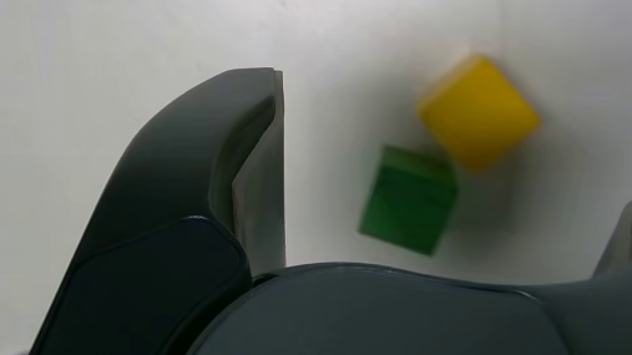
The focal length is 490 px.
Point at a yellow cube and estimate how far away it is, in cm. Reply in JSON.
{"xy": [478, 116], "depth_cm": 23.2}
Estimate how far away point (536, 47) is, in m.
0.24
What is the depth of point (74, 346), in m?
0.06
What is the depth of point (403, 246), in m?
0.25
